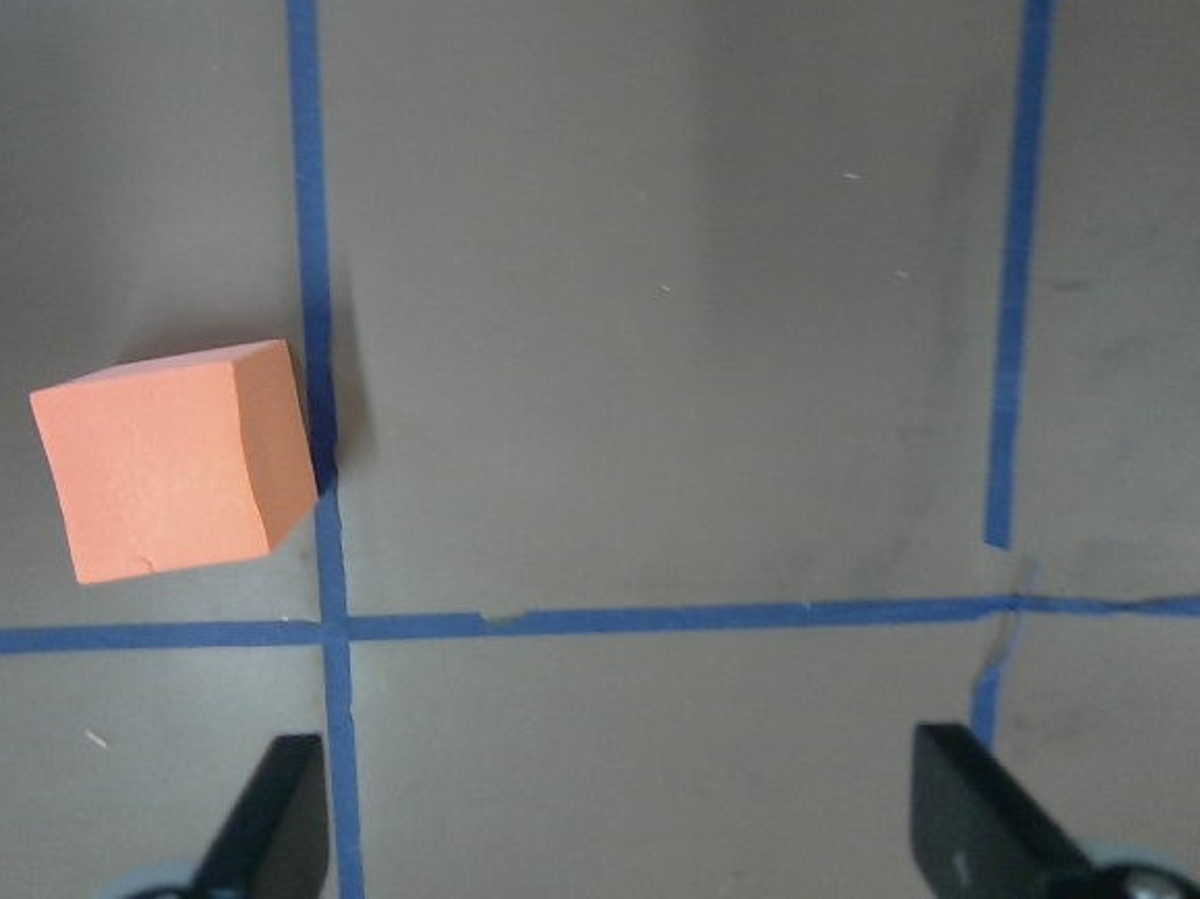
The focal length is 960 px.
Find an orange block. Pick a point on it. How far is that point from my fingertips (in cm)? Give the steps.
Where the fingertips would meet: pixel (612, 751), depth: about 16.0 cm
Orange block: pixel (179, 458), depth: about 28.4 cm
Forward = object depth - fingertip depth = 28.4 - 16.0 = 12.4 cm
Right of the fingertips: about -11.9 cm
Down from the fingertips: about -4.2 cm
Straight-line distance = sqrt(forward^2 + right^2 + down^2) = sqrt(12.4^2 + (-11.9)^2 + (-4.2)^2) = 17.7 cm
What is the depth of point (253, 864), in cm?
11.1
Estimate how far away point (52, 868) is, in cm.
37.6
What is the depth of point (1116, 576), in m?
0.36
